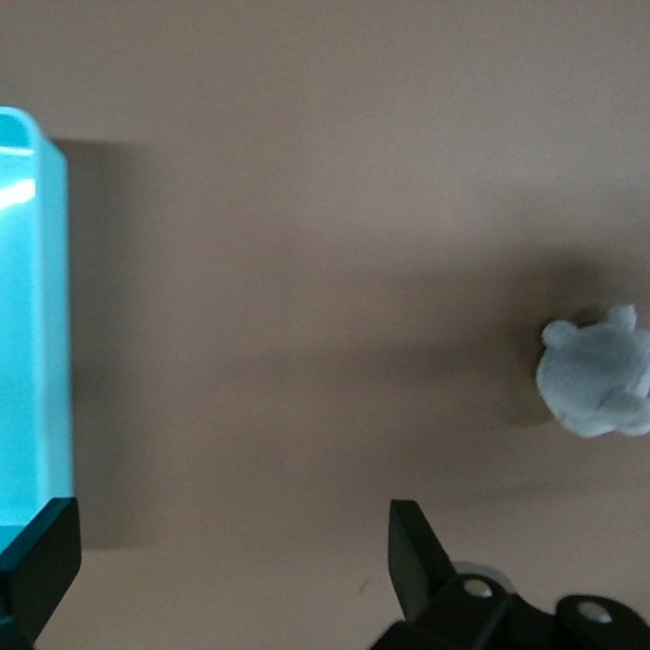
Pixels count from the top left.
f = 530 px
### What lateral offset separates the toy at pixel (599, 374) from the gripper's fingertips (cm)?
Right: 26.3 cm.

### how much further does the gripper need to advance to be level with the toy at pixel (599, 374)
(Unit: cm)
23.5 cm.

### As viewed from the wrist camera, by how much is the toy at pixel (599, 374) above or below the gripper's line (cm)?
Up: 0.8 cm.

